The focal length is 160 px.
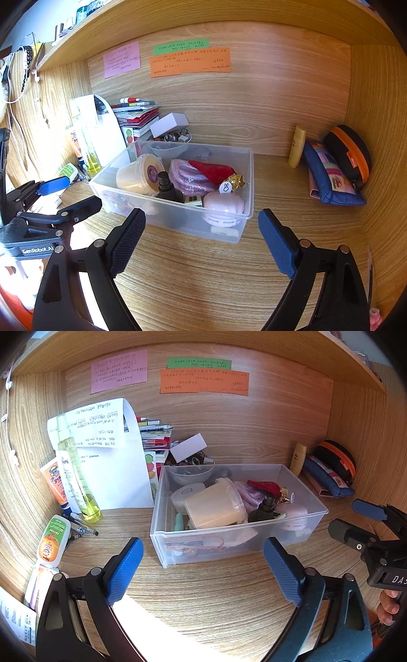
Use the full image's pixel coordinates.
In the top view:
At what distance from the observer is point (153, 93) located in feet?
1.26

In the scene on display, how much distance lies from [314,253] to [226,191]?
170 millimetres

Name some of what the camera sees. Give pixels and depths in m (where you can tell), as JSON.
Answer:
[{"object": "black pump bottle", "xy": [166, 190], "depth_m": 0.199}, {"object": "pink round case", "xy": [224, 202], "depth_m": 0.208}, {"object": "cream tub", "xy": [138, 176], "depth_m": 0.216}, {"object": "yellow tube", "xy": [296, 146], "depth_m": 0.313}, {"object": "clear plastic bin", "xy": [175, 218]}]

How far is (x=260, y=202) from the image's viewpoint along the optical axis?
0.27m

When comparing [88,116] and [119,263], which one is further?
[88,116]

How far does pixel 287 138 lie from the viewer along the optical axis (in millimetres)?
358

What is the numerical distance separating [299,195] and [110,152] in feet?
1.52

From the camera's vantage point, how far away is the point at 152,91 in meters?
0.38

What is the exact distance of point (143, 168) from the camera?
22.1cm

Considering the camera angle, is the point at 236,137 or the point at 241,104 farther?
the point at 236,137

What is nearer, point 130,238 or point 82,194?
point 130,238

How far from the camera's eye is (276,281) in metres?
0.15

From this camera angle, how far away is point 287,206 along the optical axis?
25.4 centimetres

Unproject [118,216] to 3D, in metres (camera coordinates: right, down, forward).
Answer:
(-0.157, 0.088, 0.260)

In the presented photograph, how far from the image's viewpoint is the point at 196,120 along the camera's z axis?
1.312ft

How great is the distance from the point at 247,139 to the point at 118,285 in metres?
0.41

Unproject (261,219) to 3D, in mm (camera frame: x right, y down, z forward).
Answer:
(44, 36, 104)

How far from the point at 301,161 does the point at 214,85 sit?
0.30 metres
